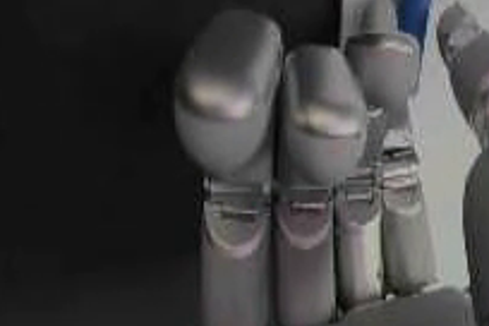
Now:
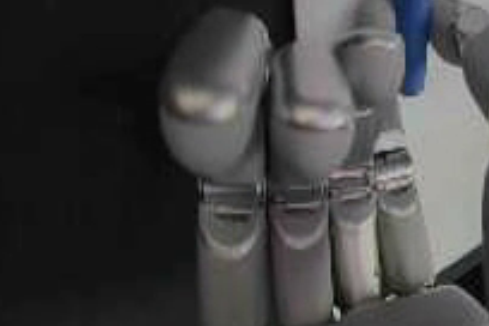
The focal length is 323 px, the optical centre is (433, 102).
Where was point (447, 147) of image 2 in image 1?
[457, 162]
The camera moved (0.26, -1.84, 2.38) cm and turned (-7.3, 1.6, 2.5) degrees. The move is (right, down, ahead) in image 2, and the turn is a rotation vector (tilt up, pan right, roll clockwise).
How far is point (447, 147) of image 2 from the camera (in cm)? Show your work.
Match in image 1: (457, 162)
Lens distortion: too large to triangulate
Estimated depth ≈ 19.9 cm
